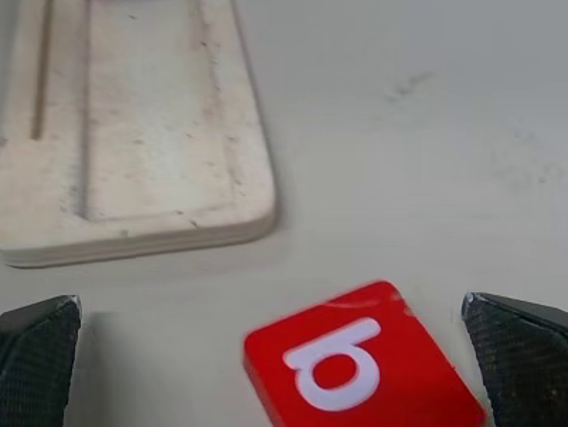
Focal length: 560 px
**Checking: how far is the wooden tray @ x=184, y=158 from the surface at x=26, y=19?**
about 6.8 centimeters

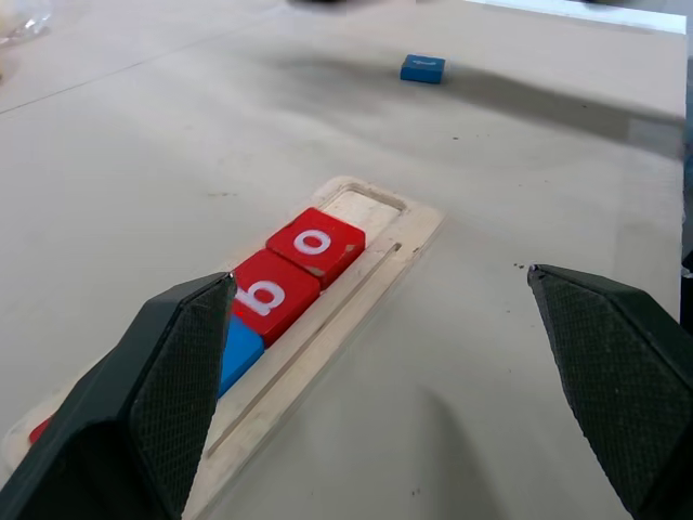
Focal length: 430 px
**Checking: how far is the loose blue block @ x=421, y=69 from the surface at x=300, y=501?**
about 30.2 centimeters

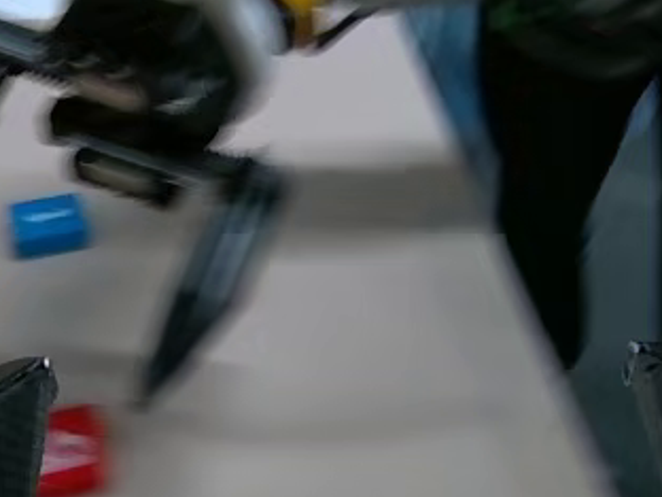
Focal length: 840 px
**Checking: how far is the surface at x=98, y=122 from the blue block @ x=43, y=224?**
about 9.1 centimeters

